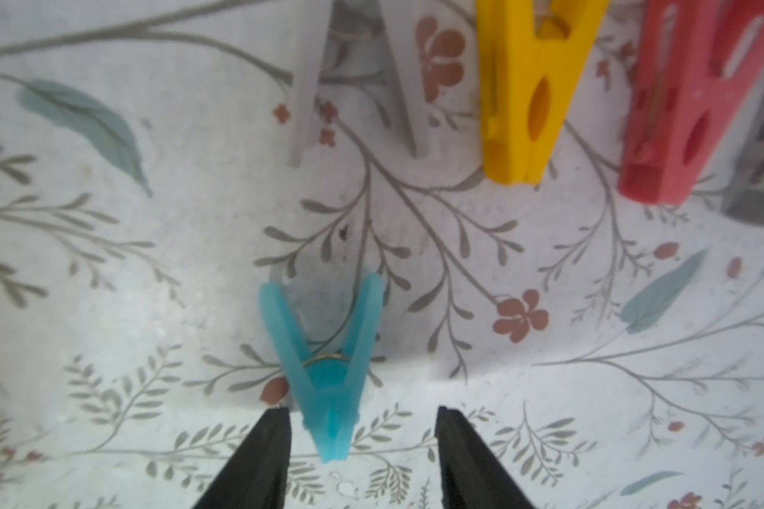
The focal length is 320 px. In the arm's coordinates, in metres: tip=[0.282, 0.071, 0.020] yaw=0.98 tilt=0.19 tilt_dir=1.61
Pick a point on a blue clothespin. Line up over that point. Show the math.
Blue clothespin: pixel (325, 376)
Where the gripper would land: (362, 426)
Offset right in the picture: about -0.010 m
Offset up in the picture: about 0.017 m
Picture right, in the arm's axes = (cos(yaw), sin(yaw)) = (cos(0.98), sin(0.98)) = (0.557, 0.830)
Picture up, in the arm's axes = (-sin(yaw), cos(yaw)) = (-0.830, 0.557)
Move = offset right * picture right + offset up * picture up = -0.010 * (0.557, 0.830) + 0.017 * (-0.830, 0.557) = (-0.020, 0.001) m
New position = tip + move = (0.282, 0.071) + (-0.020, 0.001) = (0.262, 0.072) m
Distance to move = sqrt((-0.020)^2 + 0.001^2) = 0.02002 m
Lined up before moving (within 0.02 m)? 0.02002 >= 0.02, so no
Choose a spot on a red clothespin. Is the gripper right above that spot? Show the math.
Red clothespin: pixel (688, 96)
Where the gripper would land: (362, 426)
Offset right in the picture: about 0.072 m
Offset up in the picture: about 0.085 m
Picture right, in the arm's axes = (cos(yaw), sin(yaw)) = (cos(0.98), sin(0.98)) = (0.557, 0.830)
Picture up, in the arm's axes = (-sin(yaw), cos(yaw)) = (-0.830, 0.557)
Move = offset right * picture right + offset up * picture up = 0.072 * (0.557, 0.830) + 0.085 * (-0.830, 0.557) = (-0.030, 0.107) m
New position = tip + move = (0.282, 0.071) + (-0.030, 0.107) = (0.252, 0.178) m
Distance to move = sqrt((-0.030)^2 + 0.107^2) = 0.111 m
Lined up (within 0.02 m)? 0.111 >= 0.02, so no
